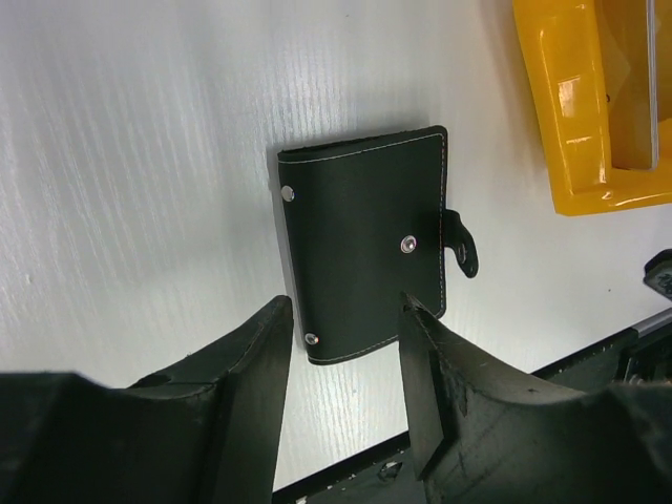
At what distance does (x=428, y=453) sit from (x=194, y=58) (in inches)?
5.70

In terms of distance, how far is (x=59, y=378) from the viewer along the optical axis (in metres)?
0.035

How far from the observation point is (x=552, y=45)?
0.566 ft

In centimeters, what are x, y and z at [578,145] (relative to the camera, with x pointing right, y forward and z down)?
(11.6, 19.8, -5.2)

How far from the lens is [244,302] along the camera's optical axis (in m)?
0.186

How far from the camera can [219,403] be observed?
66 mm

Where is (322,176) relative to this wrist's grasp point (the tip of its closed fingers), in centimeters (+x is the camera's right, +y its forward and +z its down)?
(-0.8, 1.8, -5.0)

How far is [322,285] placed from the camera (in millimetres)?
185

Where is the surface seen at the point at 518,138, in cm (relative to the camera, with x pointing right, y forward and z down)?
(9.8, 22.7, -6.4)

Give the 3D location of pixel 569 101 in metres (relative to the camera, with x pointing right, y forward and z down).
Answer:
(0.105, 0.186, -0.069)

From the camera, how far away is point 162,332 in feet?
0.567

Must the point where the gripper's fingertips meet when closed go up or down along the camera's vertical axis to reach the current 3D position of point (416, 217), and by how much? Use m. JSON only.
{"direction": "up", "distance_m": 0.036}

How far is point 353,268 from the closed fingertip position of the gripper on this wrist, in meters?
0.042

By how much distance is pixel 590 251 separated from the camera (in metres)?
0.297

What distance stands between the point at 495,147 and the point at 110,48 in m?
0.182

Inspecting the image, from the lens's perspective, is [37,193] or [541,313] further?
[541,313]

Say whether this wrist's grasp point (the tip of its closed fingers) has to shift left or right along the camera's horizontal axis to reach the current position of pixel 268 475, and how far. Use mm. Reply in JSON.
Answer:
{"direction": "left", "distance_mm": 20}

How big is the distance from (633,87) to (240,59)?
0.559 ft

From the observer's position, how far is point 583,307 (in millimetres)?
319

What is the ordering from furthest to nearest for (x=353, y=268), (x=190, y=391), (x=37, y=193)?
(x=353, y=268) → (x=37, y=193) → (x=190, y=391)

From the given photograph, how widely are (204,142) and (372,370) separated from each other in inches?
6.08

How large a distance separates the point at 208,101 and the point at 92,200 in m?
0.055

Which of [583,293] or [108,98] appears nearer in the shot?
[108,98]

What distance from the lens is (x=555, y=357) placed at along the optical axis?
1.075 ft

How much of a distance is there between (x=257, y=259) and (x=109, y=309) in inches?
2.42

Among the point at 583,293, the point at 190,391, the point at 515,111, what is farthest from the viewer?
the point at 583,293

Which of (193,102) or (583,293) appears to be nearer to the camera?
(193,102)
